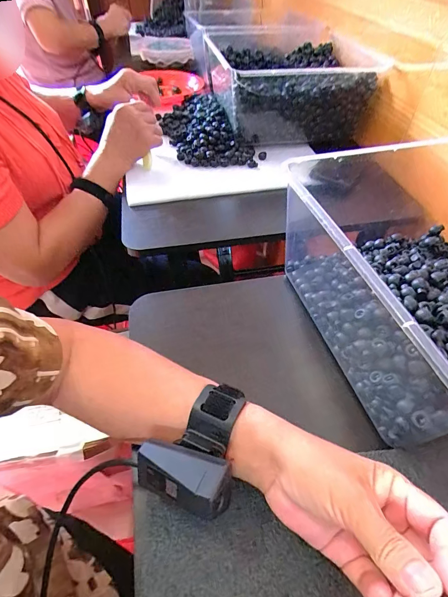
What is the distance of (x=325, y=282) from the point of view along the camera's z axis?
1.312ft

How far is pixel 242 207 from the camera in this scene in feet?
1.879

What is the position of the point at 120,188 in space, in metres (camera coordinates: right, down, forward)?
(-0.195, -0.207, 0.619)

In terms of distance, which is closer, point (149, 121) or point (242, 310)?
point (242, 310)

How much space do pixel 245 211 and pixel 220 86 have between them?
0.464m

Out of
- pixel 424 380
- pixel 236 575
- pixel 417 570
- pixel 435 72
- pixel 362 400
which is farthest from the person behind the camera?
pixel 435 72

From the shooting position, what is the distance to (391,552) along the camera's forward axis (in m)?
0.181

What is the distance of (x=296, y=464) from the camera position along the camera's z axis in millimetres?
218

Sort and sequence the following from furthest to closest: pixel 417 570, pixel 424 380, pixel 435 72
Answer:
pixel 435 72 > pixel 424 380 > pixel 417 570

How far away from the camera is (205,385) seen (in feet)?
0.903

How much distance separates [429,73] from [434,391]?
0.553 meters

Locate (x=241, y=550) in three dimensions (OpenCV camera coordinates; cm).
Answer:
(1.3, 18.7, 24.4)

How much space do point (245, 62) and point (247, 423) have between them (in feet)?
2.791

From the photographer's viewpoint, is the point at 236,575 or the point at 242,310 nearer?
the point at 236,575

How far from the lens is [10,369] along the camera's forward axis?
236 millimetres

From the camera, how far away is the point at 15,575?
24.4 centimetres

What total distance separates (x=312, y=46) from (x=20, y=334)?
0.929m

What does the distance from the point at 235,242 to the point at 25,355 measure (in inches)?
13.27

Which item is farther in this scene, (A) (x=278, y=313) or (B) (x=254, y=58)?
(B) (x=254, y=58)

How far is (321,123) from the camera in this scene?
66.3cm

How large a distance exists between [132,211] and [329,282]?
34.0cm

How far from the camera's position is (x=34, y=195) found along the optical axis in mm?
567

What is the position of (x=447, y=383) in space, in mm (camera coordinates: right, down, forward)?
(129, 49, 190)
